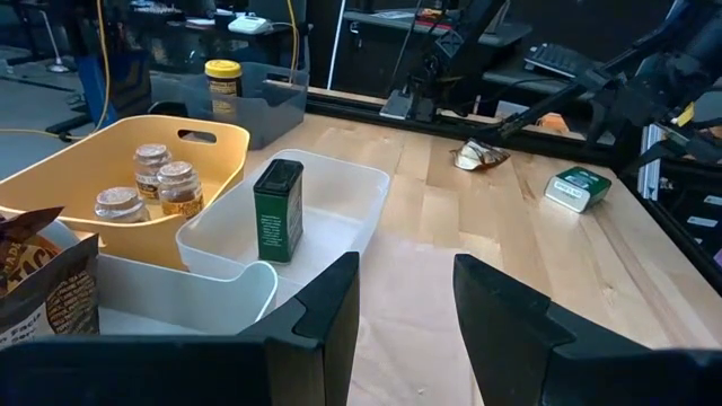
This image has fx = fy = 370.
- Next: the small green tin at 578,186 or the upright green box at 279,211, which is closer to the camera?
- the upright green box
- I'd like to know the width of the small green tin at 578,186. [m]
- roughly 0.071 metres
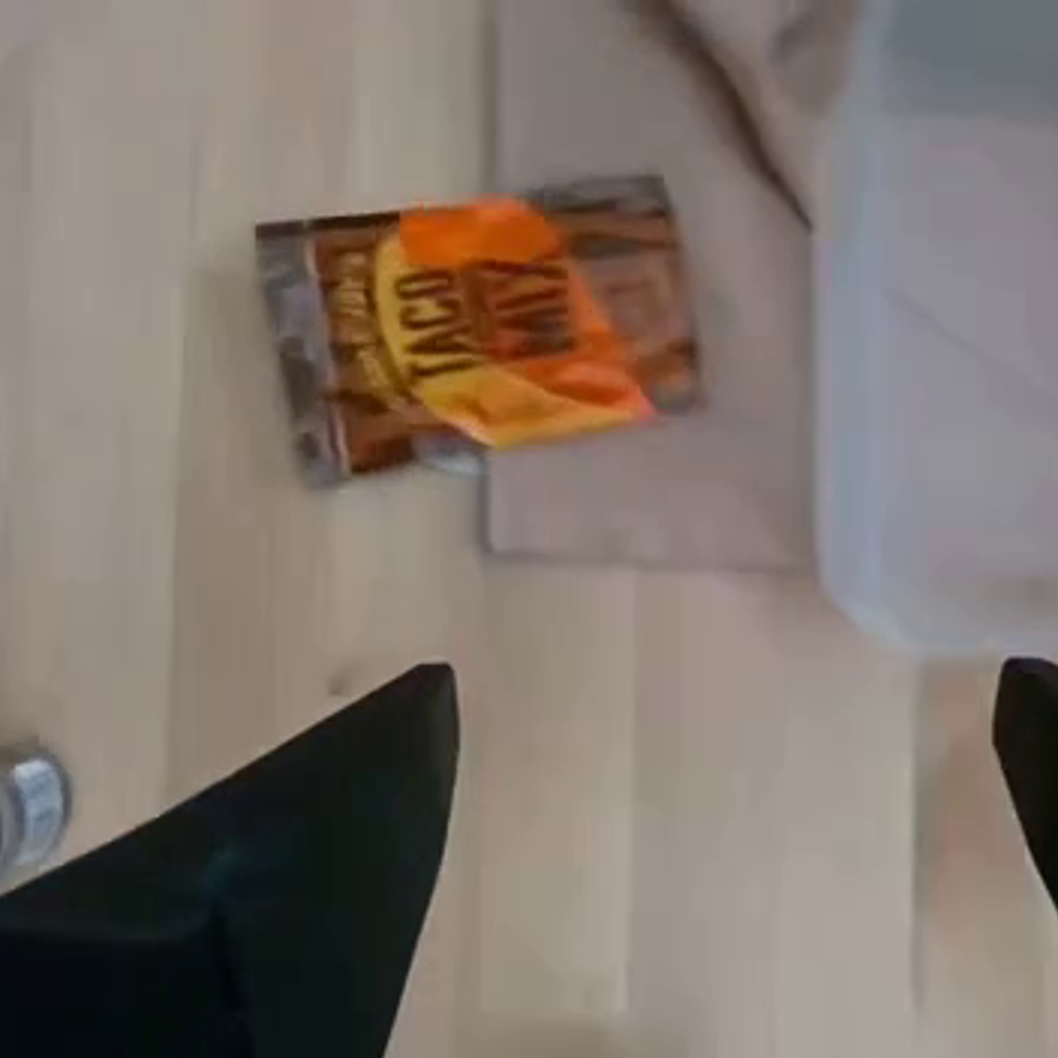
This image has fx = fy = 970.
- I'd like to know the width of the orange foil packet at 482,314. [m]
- roughly 0.074 metres
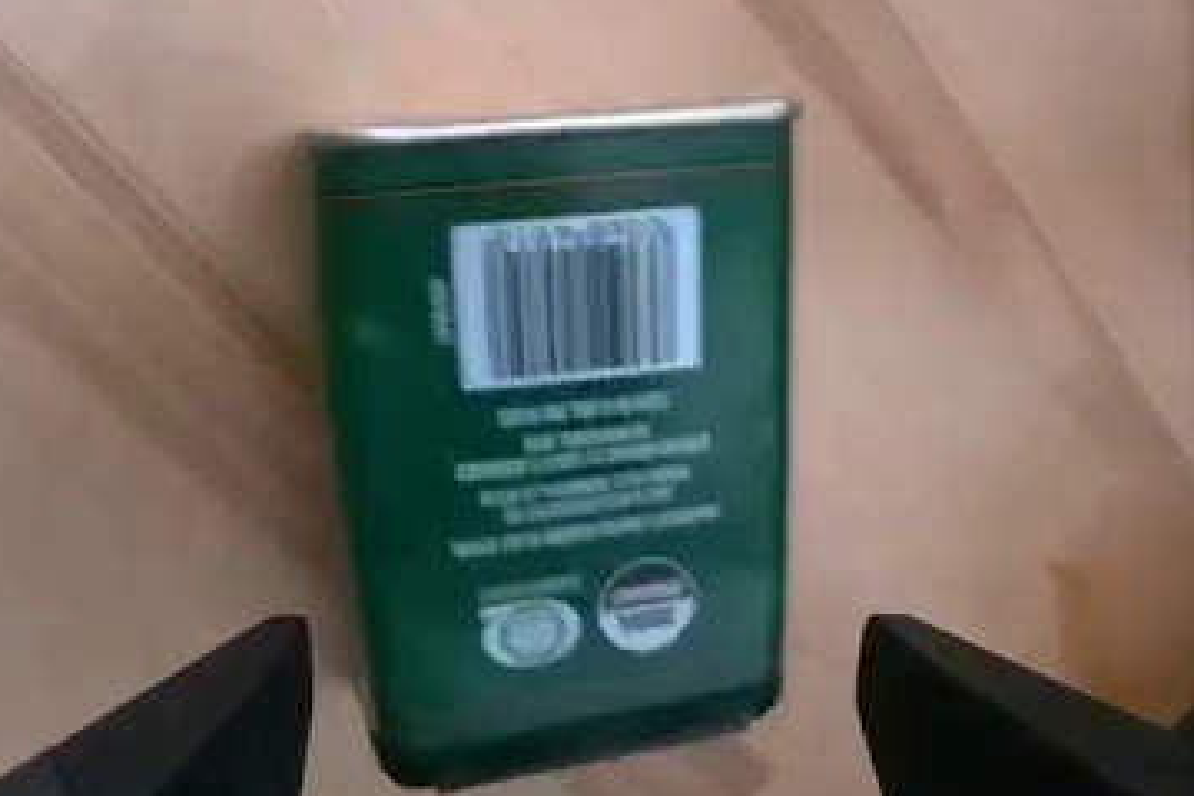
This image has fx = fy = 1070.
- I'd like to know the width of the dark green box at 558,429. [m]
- roughly 0.056 metres
